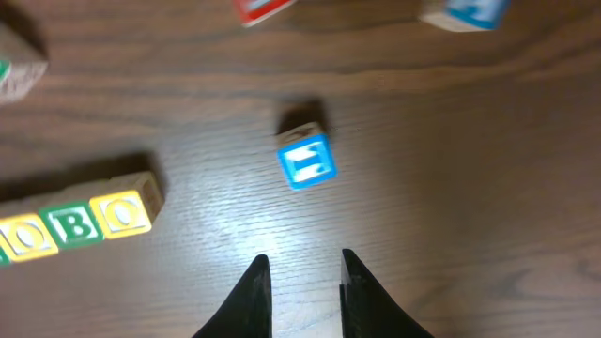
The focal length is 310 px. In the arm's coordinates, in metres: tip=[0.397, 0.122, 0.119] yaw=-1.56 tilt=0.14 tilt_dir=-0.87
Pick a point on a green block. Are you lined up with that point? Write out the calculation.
Green block: at (69, 220)
Where the gripper would land: (280, 170)
Offset right in the picture ≈ -0.129 m
Offset up in the picture ≈ -0.028 m
Picture right, in the arm's axes = (cos(yaw), sin(yaw)) = (cos(-1.56), sin(-1.56)) = (0.011, -1.000)
Picture up, in the arm's axes = (-sin(yaw), cos(yaw)) = (1.000, 0.011)
Move = offset right × picture right + offset up × picture up = -0.129 × (0.011, -1.000) + (-0.028) × (1.000, 0.011) = (-0.029, 0.129) m
Target = tip + move = (0.397, 0.122) + (-0.029, 0.129) = (0.368, 0.251) m
Length of the move = √((-0.029)² + 0.129²) = 0.132 m
Lined up (within 0.02 m)? 0.132 ≥ 0.02, so no
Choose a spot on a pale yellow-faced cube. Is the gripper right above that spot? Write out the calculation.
Pale yellow-faced cube: at (28, 244)
Where the gripper would land: (280, 170)
Offset right in the picture ≈ -0.157 m
Offset up in the picture ≈ -0.043 m
Picture right, in the arm's axes = (cos(yaw), sin(yaw)) = (cos(-1.56), sin(-1.56)) = (0.011, -1.000)
Picture up, in the arm's axes = (-sin(yaw), cos(yaw)) = (1.000, 0.011)
Move = offset right × picture right + offset up × picture up = -0.157 × (0.011, -1.000) + (-0.043) × (1.000, 0.011) = (-0.045, 0.157) m
Target = tip + move = (0.397, 0.122) + (-0.045, 0.157) = (0.352, 0.279) m
Length of the move = √((-0.045)² + 0.157²) = 0.163 m
Lined up (within 0.02 m)? 0.163 ≥ 0.02, so no
